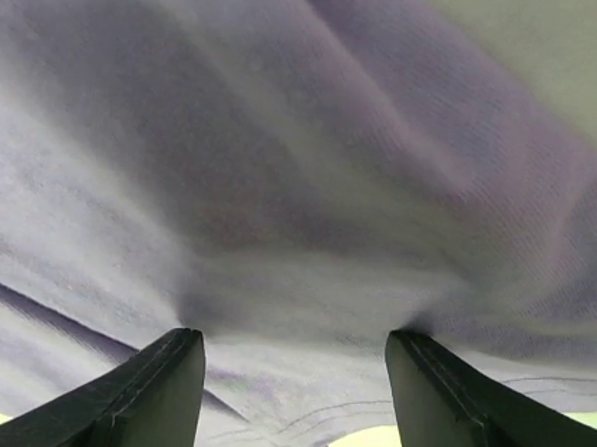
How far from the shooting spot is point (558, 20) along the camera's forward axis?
0.075m

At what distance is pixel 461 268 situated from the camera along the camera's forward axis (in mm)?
116

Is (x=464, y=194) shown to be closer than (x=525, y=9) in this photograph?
No

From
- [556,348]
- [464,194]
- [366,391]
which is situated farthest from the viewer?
[366,391]

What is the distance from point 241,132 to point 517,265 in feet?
0.193

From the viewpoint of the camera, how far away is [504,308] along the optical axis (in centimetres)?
12.3

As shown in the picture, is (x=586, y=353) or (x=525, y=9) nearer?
(x=525, y=9)

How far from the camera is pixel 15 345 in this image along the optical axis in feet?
0.552

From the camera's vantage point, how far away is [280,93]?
93 mm

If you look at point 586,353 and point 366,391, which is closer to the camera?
point 586,353

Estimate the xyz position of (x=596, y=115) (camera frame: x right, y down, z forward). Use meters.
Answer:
(0.046, -0.017, 0.087)

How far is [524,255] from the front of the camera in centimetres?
10.8

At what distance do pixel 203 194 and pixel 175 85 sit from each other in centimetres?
2.5

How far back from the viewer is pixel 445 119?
0.093m

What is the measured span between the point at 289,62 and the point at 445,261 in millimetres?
53

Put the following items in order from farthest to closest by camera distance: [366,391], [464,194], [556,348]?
[366,391] → [556,348] → [464,194]

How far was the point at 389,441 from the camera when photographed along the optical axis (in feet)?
0.723

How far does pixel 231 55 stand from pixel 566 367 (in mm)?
111

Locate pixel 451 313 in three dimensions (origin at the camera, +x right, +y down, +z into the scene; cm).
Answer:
(3.5, 2.1, 12.9)

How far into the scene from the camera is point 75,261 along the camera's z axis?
13.4 cm

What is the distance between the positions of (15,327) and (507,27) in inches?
5.74

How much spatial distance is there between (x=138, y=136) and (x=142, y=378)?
4.4 centimetres

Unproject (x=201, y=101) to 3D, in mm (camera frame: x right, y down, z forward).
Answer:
(-16, -21, 97)
